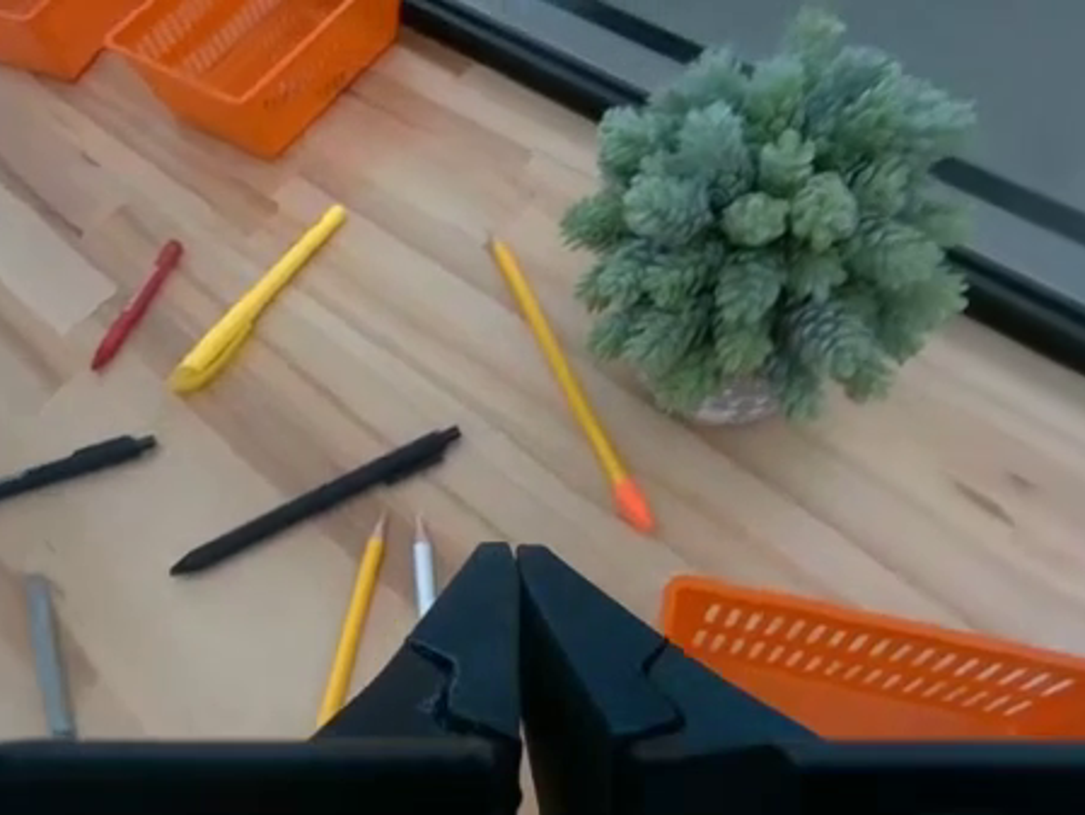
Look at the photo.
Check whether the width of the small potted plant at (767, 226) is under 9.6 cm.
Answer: No.
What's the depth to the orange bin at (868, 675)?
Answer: 29.0 cm.
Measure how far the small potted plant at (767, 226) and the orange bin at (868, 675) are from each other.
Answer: 17.0 cm.
